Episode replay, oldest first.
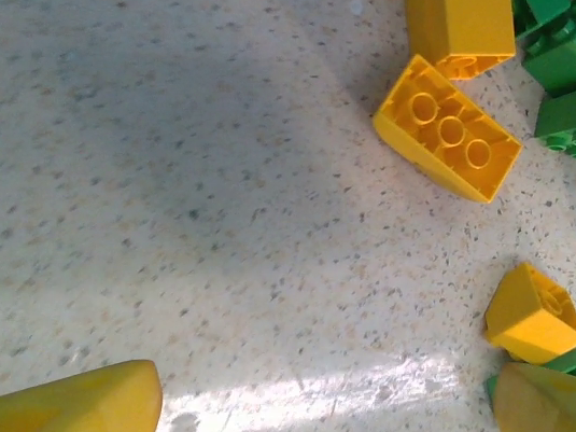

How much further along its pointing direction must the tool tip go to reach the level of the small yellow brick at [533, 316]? about 81 millimeters
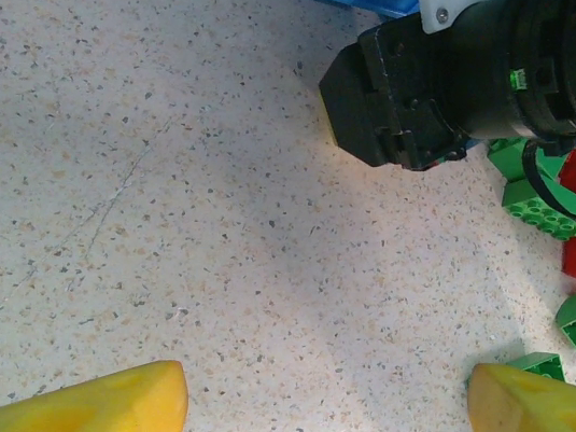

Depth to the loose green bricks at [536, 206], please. about 289 millimeters
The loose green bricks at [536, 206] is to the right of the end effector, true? yes
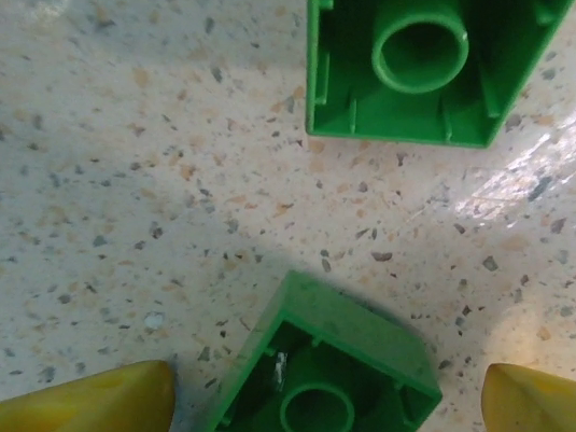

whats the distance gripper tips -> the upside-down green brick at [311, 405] about 13 millimeters
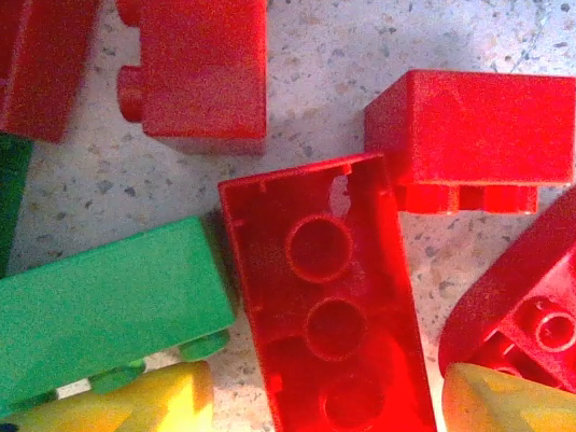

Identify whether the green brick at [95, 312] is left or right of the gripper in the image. left
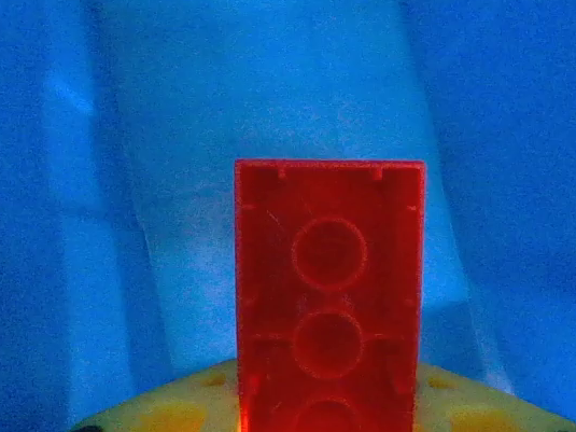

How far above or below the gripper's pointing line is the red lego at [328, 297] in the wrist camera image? up: 27 millimeters
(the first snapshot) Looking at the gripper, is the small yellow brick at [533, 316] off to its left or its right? right
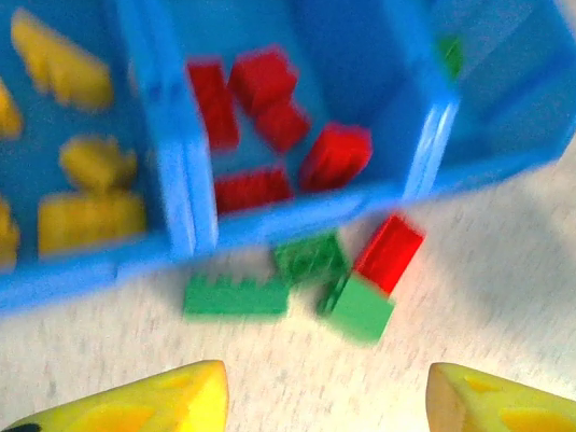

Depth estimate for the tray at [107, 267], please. about 217 millimeters
